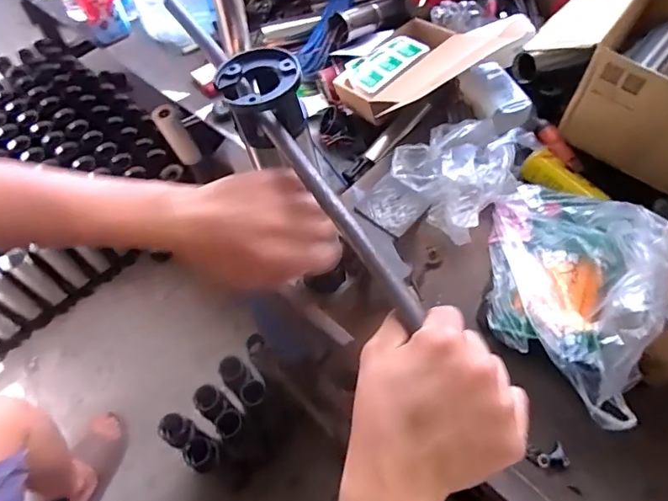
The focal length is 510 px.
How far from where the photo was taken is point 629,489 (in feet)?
2.29

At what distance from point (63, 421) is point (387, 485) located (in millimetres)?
1506

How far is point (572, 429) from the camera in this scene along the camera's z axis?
741 millimetres

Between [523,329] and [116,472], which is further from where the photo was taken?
[116,472]

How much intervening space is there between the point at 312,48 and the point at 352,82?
0.601ft

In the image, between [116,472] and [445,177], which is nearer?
[445,177]

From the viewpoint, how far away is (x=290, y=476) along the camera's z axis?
54.73 inches

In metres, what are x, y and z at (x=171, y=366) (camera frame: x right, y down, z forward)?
(-0.477, 0.337, 1.591)

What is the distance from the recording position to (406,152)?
0.90 m

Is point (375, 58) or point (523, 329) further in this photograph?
point (375, 58)

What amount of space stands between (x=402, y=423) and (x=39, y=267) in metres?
1.55

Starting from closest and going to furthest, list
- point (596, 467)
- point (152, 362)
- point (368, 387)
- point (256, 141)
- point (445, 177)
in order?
point (368, 387) < point (256, 141) < point (596, 467) < point (445, 177) < point (152, 362)

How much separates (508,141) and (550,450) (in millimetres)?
496

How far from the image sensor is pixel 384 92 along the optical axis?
103.4 centimetres

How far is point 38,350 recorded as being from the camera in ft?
5.38

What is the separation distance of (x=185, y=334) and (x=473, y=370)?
1460mm

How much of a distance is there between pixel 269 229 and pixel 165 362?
1.31m

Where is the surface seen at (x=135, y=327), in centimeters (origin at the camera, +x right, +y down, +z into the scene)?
(-61.5, 23.3, 166.5)

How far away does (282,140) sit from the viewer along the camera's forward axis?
1.418 feet

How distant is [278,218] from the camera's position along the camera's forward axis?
1.376 feet

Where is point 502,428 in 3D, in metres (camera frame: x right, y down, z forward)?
(0.093, 0.095, 0.281)

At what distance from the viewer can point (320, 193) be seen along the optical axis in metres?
0.40

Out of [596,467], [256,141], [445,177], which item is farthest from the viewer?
[445,177]
